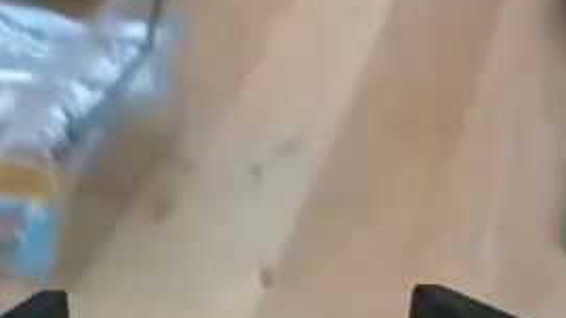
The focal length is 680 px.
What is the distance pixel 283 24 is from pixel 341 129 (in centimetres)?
7.0

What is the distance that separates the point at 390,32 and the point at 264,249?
0.134m

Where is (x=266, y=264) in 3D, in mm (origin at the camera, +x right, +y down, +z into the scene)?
(-7, 39, 252)

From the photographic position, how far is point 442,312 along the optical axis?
0.099 metres

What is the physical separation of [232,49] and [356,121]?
0.227 feet

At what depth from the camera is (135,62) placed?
24.8cm

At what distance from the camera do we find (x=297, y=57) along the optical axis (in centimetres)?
32.1

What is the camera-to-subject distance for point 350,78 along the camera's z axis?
1.031 feet

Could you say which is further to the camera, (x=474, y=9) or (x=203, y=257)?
(x=474, y=9)

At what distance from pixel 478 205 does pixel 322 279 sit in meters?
0.069

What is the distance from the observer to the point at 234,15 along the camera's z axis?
0.338 meters

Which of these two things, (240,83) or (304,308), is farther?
(240,83)

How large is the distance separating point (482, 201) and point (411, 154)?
0.033m

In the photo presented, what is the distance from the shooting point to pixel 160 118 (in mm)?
292

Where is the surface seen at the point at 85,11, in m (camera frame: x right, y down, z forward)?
(-0.099, -0.074, 0.333)

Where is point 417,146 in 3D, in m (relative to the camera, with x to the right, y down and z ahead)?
(0.054, -0.005, 0.292)

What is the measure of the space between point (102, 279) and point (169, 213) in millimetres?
37

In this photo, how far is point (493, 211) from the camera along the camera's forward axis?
274mm

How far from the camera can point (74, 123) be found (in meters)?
0.217

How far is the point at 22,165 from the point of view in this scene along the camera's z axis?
0.212 meters

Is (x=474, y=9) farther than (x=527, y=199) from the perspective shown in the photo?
Yes

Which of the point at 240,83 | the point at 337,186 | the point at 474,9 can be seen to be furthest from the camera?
the point at 474,9

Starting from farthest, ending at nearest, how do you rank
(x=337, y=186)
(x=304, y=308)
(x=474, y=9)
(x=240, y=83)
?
(x=474, y=9) → (x=240, y=83) → (x=337, y=186) → (x=304, y=308)
